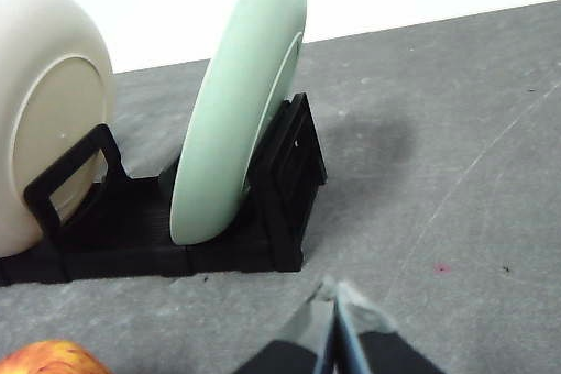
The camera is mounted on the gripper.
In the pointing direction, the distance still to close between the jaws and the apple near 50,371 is 5.2 centimetres.
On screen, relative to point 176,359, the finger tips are higher.
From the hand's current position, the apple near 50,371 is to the left.
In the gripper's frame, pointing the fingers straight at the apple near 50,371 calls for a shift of 11.9 centimetres left and 6.9 centimetres down.
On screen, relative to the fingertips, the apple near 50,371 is lower.
